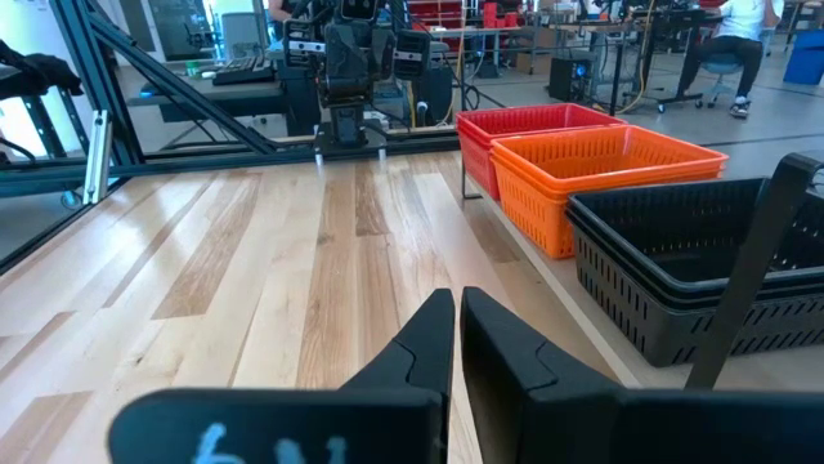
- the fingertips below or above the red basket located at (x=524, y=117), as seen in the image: below
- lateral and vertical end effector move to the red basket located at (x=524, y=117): 12.1 centimeters right / 1.0 centimeters up
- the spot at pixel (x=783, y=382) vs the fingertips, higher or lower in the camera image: lower
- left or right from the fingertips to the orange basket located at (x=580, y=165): right
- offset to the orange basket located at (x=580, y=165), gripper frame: 16.1 centimeters right / 3.0 centimeters down / 33.9 centimeters forward
